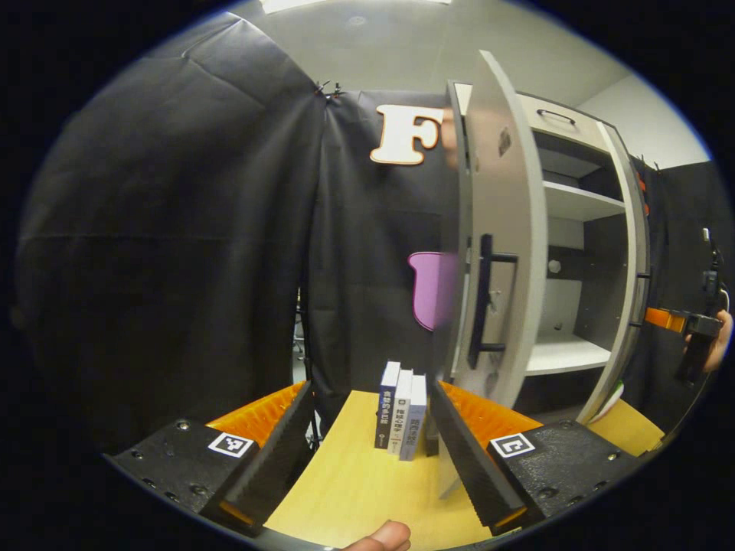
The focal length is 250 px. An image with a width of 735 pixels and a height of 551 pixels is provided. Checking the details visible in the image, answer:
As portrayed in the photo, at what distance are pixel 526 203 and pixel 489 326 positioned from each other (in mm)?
164

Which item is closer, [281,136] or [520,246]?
[520,246]

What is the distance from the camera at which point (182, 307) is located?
33.5 cm

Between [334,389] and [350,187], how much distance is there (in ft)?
2.674

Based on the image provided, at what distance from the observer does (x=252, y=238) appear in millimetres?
478

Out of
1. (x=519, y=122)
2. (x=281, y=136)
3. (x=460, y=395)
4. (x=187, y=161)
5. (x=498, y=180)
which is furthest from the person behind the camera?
(x=281, y=136)

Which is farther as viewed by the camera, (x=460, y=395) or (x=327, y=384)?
(x=327, y=384)

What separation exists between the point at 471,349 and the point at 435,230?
1.952ft

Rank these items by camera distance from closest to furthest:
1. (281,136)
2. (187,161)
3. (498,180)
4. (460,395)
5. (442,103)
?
1. (460,395)
2. (498,180)
3. (187,161)
4. (281,136)
5. (442,103)

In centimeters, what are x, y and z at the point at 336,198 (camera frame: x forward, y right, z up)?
(76.4, -10.3, 28.7)

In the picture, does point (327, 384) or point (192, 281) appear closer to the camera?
point (192, 281)

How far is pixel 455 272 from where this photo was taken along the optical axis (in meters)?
0.410

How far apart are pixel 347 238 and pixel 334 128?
0.483m

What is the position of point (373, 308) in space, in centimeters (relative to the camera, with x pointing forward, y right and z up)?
(79.1, 1.8, -12.1)

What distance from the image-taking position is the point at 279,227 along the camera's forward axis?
1.923 feet

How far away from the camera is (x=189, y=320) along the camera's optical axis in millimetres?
347

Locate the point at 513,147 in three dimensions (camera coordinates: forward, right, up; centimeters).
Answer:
(17.4, 13.9, 14.2)

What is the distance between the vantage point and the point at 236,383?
43.3 cm

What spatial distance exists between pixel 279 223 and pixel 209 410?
533 millimetres

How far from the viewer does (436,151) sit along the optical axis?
694 millimetres

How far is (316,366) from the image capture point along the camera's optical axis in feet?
2.655

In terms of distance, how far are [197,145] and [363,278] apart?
63.4cm

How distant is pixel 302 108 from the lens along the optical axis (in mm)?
581
